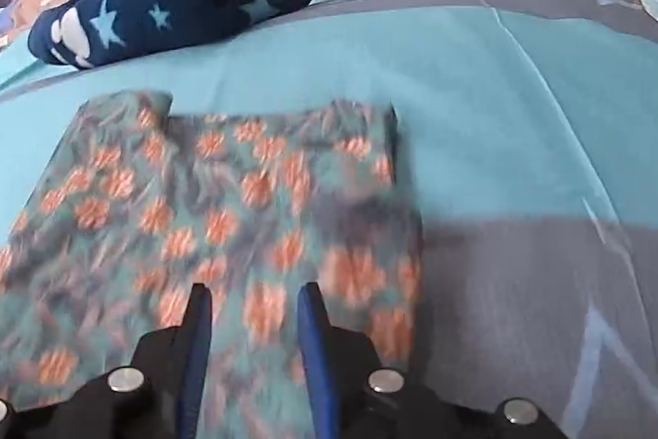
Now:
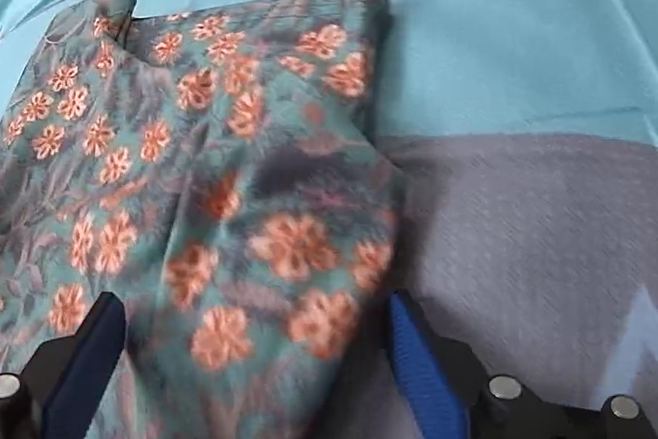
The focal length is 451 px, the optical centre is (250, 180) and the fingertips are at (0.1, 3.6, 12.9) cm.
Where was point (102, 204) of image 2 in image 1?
[190, 280]
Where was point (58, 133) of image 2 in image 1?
[103, 208]
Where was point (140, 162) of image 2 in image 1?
[207, 243]
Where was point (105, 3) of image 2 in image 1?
[145, 98]
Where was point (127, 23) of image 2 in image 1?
[166, 118]
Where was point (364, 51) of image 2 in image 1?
[386, 158]
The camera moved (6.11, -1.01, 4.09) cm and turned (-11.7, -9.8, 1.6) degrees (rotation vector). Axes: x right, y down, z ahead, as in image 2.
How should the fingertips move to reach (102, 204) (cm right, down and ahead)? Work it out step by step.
Same point in image 1: (190, 280)
Lens distortion: small
With the camera's turn undone = (190, 280) rotated by (11.7, 9.8, -1.6) degrees = (270, 186)
Disparity in x = 270 - 102 = 168 px
Pixels from centre = 270 - 250 = 20 px
Depth = (focal length · move right - pixels from centre · move ahead) / disparity = (451 · 6.11 - 20 · 4.09) / 168 = (2755.61 - 81.8) / 168 = 2673.81 / 168 = 15.9 cm
Right of the camera ≈ -5.5 cm
Down from the camera ≈ 0.9 cm
From the fingertips = (right, down, depth) - fingertips = (-5.5, 0.9, 15.9) - (0.1, 3.6, 12.9) = (-5.6, -2.7, 3.0) cm
Would closing now pinch that exact spot? no
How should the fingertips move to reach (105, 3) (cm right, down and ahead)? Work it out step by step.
Same point in image 1: (145, 98)
Lens distortion: too large to triangulate
Depth by eye ≈ 23.5 cm
Right of the camera ≈ -8.3 cm
Down from the camera ≈ -10.1 cm
From the fingertips = (right, down, depth) - fingertips = (-8.3, -10.1, 23.5) - (0.1, 3.6, 12.9) = (-8.4, -13.7, 10.6) cm
Would closing now pinch that exact spot? no
